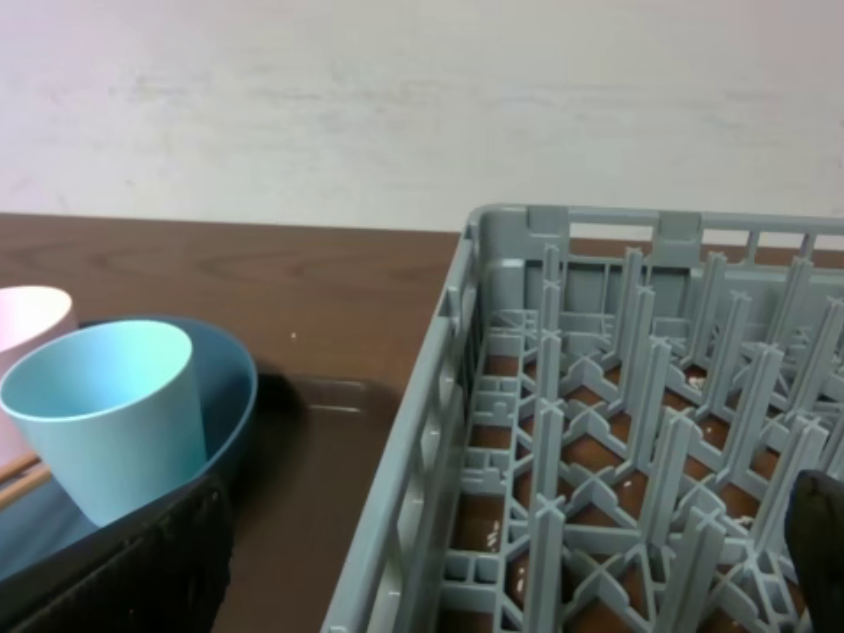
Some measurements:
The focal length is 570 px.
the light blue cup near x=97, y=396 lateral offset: left 0.199 meters
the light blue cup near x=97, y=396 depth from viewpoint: 0.281 meters
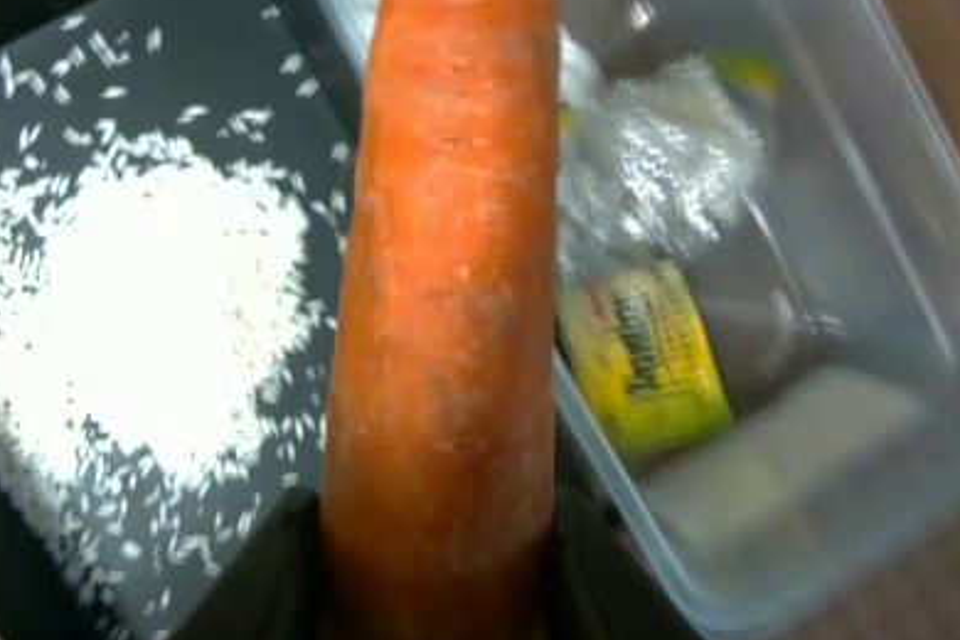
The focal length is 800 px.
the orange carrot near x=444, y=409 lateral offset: right 0.003 meters
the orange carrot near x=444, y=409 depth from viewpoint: 0.079 meters
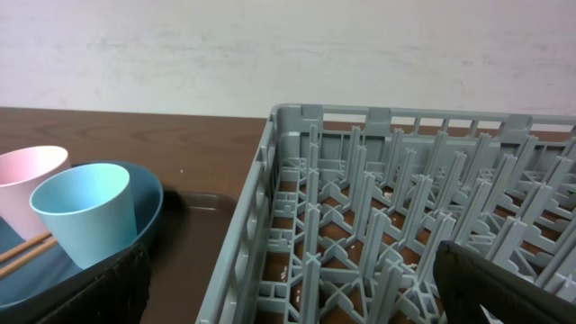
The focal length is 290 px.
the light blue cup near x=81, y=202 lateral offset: left 0.198 meters
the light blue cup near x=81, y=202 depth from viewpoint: 0.280 meters
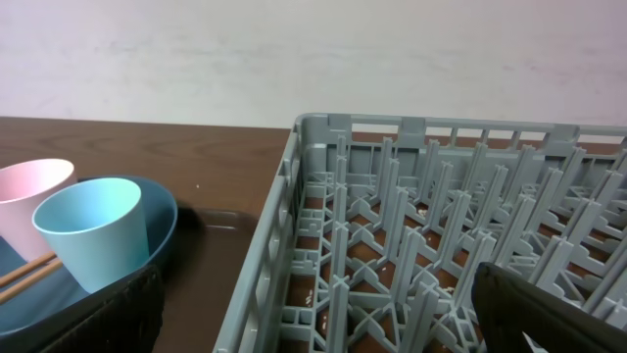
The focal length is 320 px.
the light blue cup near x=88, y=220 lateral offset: left 0.198 meters
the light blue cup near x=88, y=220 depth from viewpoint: 0.280 meters
